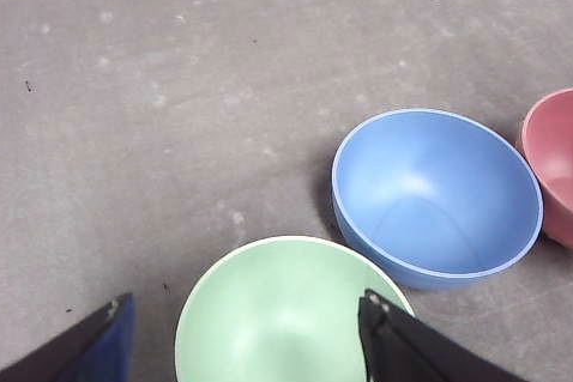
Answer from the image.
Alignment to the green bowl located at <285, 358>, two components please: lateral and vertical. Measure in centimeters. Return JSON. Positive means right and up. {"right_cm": 2.7, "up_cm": -16.8}
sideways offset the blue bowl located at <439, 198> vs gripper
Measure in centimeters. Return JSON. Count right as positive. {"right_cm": 16.1}
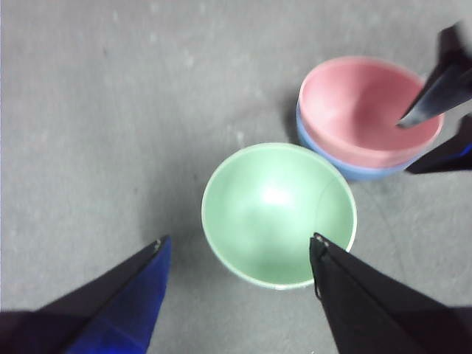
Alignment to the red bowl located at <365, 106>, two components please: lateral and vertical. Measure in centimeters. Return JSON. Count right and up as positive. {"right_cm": 16.2, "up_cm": 0.5}
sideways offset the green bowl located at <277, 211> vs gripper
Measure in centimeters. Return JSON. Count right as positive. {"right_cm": 4.2}
